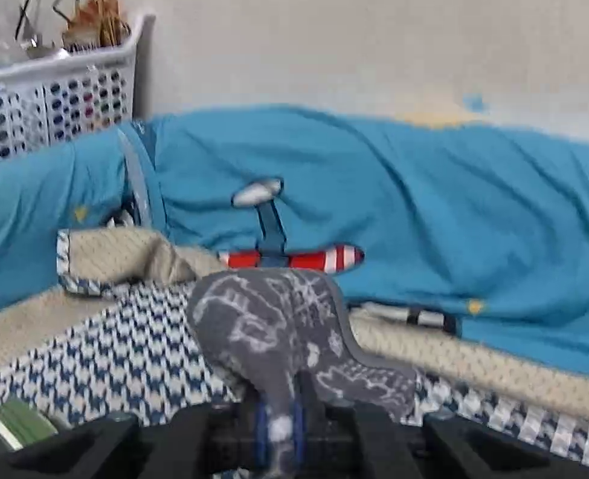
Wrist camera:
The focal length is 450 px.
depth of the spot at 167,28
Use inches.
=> 24 inches
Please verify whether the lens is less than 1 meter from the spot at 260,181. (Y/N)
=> Y
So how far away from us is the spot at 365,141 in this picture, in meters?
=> 0.39 meters
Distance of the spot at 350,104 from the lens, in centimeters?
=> 47 centimeters
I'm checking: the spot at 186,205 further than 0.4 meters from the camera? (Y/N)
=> Y
